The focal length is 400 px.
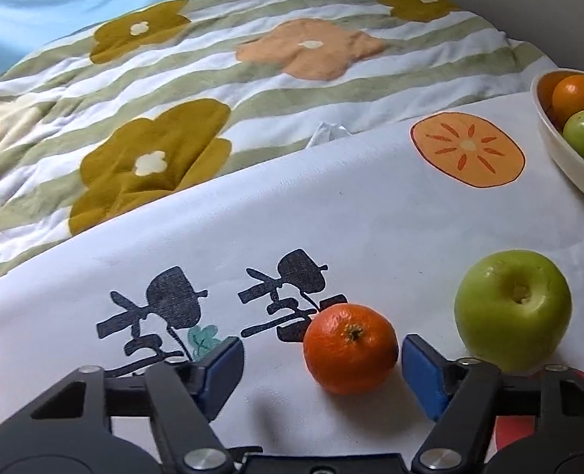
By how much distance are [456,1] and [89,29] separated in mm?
1100

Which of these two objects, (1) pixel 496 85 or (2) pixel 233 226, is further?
(1) pixel 496 85

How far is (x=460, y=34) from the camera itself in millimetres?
745

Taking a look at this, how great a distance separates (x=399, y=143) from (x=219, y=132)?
0.365 meters

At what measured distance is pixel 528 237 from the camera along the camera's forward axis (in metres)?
0.208

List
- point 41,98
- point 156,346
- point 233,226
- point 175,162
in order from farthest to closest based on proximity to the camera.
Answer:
point 41,98, point 175,162, point 233,226, point 156,346

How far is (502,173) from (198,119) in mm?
477

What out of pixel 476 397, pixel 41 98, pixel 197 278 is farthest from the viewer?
pixel 41 98

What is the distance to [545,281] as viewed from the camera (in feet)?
0.451

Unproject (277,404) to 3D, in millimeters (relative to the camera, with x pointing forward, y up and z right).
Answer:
(162, -72, -7)

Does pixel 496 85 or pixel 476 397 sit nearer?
pixel 476 397

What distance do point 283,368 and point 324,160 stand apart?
0.456 ft

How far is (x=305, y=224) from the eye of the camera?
22.3cm

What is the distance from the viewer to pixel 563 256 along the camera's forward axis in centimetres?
19.8

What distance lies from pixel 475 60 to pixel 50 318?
80.8 cm

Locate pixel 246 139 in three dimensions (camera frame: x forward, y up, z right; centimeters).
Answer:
(53.3, 13.3, -6.3)

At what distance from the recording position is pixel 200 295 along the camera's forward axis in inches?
7.77

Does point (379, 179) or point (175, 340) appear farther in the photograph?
point (379, 179)

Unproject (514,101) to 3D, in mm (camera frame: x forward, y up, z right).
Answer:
(299, 123, 193)

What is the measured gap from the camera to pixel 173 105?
0.624 m

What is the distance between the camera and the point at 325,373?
150mm

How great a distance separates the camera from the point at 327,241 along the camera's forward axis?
21.4 cm

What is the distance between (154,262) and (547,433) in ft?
0.654
